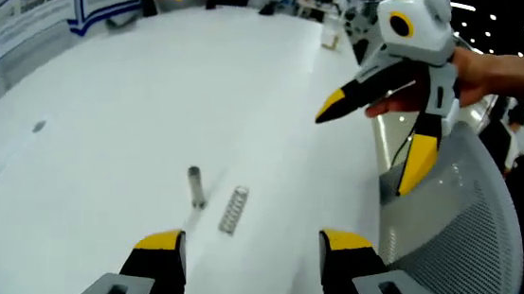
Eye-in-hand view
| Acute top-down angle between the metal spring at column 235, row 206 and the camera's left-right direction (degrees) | 73 |
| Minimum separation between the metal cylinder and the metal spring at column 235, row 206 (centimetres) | 2.1 |
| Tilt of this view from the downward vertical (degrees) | 45 |
